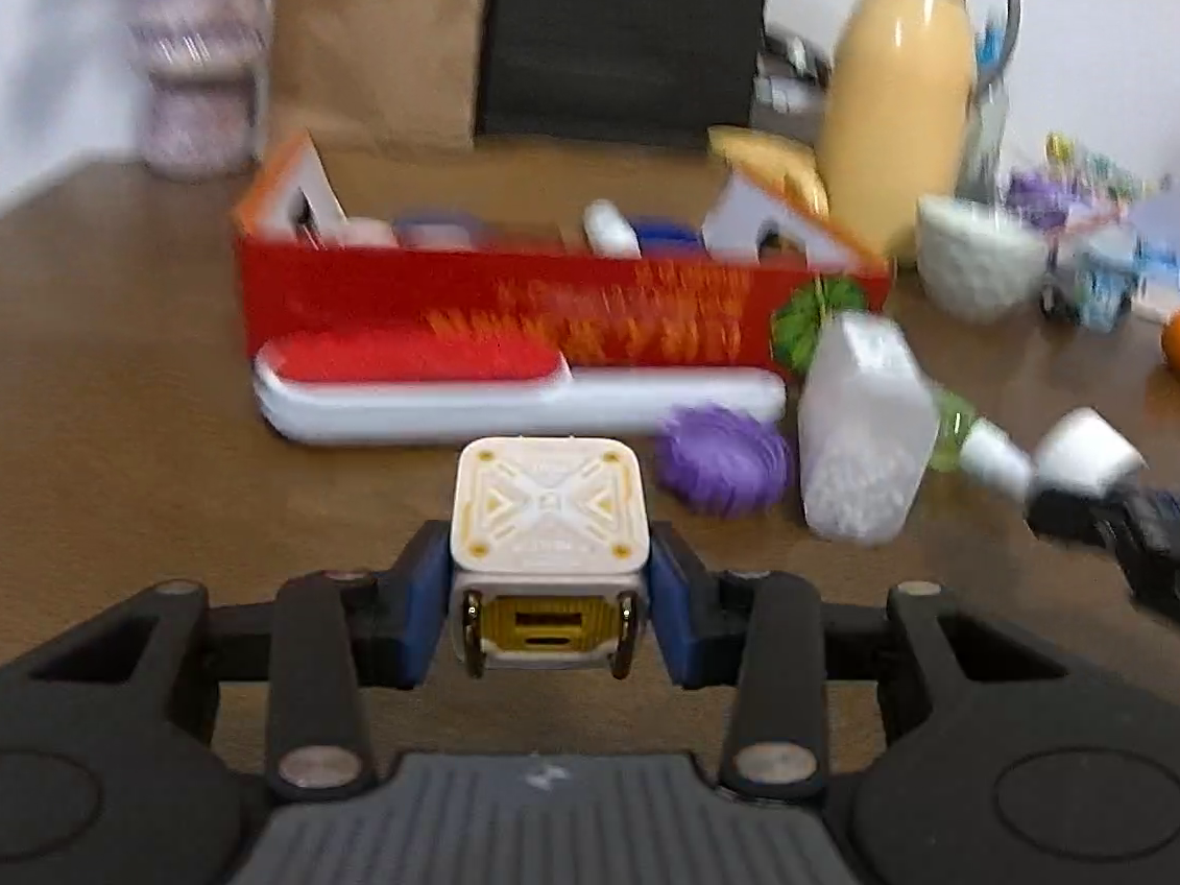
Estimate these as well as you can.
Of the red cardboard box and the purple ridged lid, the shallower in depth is the purple ridged lid.
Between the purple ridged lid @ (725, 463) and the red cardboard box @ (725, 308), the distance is 10 cm.
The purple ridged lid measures 5 cm across.
